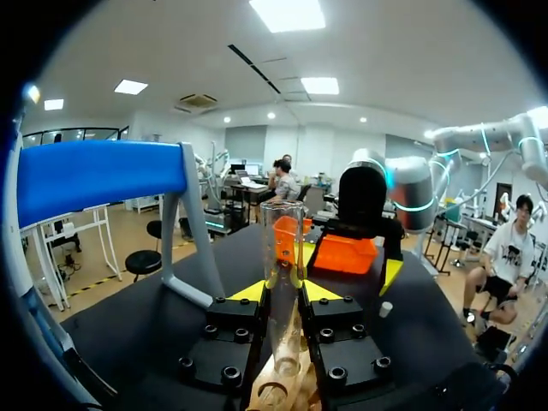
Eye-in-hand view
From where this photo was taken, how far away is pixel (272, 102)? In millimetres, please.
Depth: 3522 millimetres.
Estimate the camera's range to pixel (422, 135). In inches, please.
138.1 inches or so.
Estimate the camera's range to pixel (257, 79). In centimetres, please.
247.1 centimetres from the camera.
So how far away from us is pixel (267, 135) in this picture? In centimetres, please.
Pixel (267, 135) sits about 543.6 centimetres away.
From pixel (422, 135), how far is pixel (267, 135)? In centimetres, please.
Somewhere around 470.5 centimetres.
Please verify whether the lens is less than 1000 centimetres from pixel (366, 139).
Yes.
